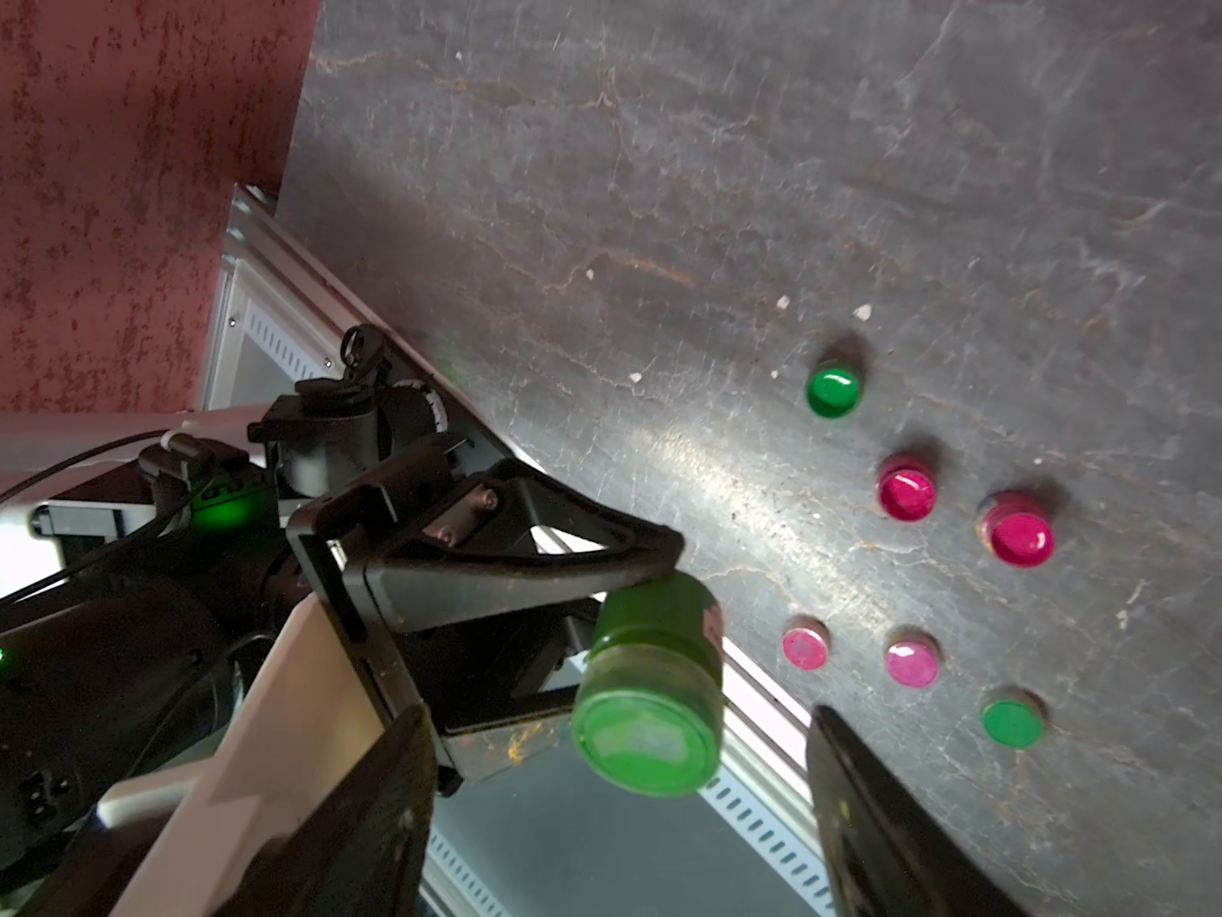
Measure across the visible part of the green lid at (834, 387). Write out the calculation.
Real span ≈ 3.2 cm
Endpoints: (834, 361), (834, 417)
Apparent span = 417 − 361 = 56 px
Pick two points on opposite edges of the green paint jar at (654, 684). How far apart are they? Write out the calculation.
Real span ≈ 3.1 cm
Endpoints: (581, 684), (721, 684)
Apparent span = 721 − 581 = 140 px
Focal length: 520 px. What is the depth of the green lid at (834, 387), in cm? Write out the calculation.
Depth = focal length × real span / apparent span = 520 × 3.2 / 56 = 29.7 cm
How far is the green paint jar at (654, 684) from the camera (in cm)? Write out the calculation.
Depth = focal length × real span / apparent span = 520 × 3.1 / 140 = 11.5 cm
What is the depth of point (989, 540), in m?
0.288
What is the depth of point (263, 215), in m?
0.526
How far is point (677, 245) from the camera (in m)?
0.356
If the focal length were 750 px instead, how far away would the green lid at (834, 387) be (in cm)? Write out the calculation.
Depth = focal length × real span / apparent span = 750 × 3.2 / 56 = 42.9 cm
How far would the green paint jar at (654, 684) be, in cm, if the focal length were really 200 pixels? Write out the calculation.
Depth = focal length × real span / apparent span = 200 × 3.1 / 140 = 4.4 cm
